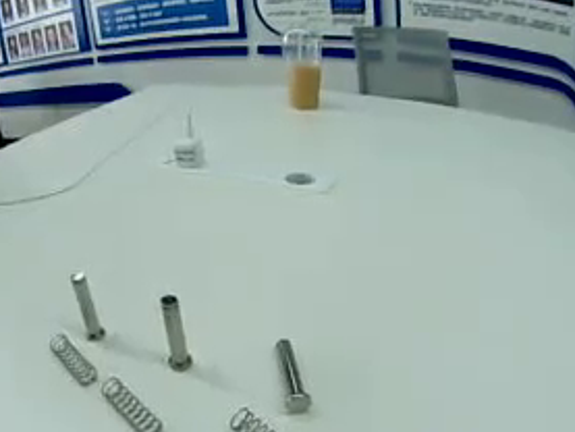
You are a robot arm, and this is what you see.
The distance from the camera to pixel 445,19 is 1.860 m.
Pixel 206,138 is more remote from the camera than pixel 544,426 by 0.533 m.
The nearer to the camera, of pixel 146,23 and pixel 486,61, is pixel 486,61.
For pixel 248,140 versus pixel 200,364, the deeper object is pixel 248,140.
